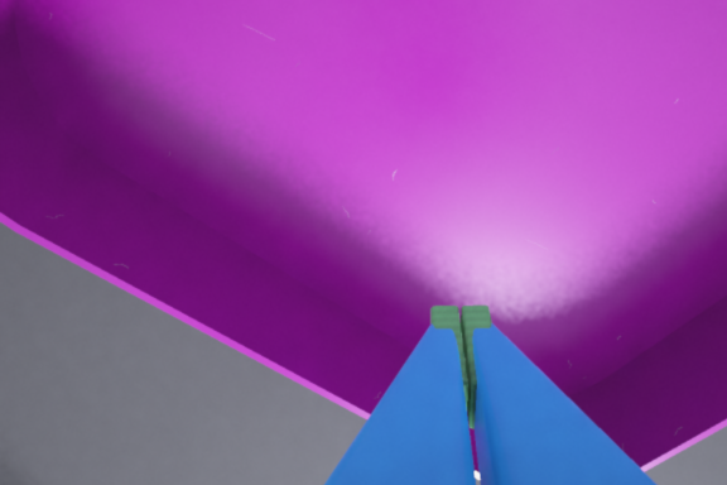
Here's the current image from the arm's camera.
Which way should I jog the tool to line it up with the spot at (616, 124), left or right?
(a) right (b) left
(a) right
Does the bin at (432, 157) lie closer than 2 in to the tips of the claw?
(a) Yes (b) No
(b) No
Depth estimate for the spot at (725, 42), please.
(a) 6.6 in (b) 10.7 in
(a) 6.6 in
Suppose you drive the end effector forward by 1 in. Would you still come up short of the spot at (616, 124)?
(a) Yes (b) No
(a) Yes
